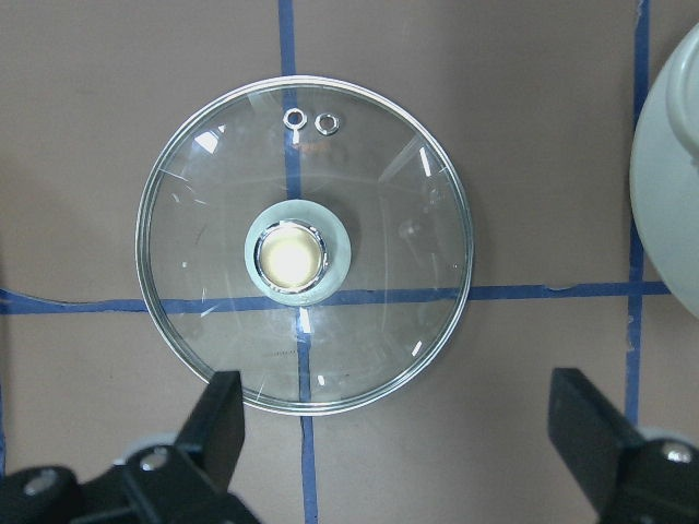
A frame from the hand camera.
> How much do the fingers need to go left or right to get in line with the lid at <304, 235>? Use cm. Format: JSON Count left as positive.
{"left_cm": 4.7}
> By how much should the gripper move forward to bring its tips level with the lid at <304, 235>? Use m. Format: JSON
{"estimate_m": 0.149}
